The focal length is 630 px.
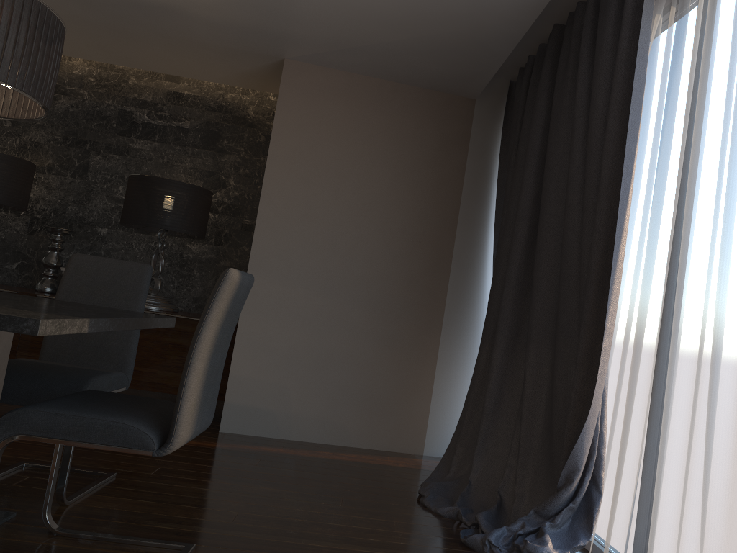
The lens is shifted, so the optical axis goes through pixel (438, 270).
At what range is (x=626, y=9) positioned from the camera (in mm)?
2688

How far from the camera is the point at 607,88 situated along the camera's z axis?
2848mm

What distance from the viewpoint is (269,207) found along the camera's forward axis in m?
4.19

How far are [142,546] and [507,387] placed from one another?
186cm

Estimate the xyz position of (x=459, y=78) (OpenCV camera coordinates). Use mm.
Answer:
(142, -1260, 4155)

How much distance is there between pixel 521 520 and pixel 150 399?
5.01 ft

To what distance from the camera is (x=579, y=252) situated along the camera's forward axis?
2949mm

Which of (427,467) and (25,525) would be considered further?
(427,467)

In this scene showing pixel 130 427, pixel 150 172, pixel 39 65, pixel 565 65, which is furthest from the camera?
pixel 150 172

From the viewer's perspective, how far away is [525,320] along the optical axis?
3443mm

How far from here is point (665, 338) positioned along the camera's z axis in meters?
2.40

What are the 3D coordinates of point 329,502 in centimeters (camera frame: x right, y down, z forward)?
(-50, 108, 293)

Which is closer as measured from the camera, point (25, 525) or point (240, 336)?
point (25, 525)

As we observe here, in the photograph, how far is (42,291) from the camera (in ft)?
15.0

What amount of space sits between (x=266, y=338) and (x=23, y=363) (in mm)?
1708

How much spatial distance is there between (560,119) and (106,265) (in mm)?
2345

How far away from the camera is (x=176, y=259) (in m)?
5.04

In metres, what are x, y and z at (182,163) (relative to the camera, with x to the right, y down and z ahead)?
(-2.06, -0.86, 5.10)

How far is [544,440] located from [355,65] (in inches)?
106

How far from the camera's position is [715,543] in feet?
6.34

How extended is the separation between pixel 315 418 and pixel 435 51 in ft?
8.04

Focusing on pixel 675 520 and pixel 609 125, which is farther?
pixel 609 125

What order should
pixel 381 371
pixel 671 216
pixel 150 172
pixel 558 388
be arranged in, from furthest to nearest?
pixel 150 172
pixel 381 371
pixel 558 388
pixel 671 216
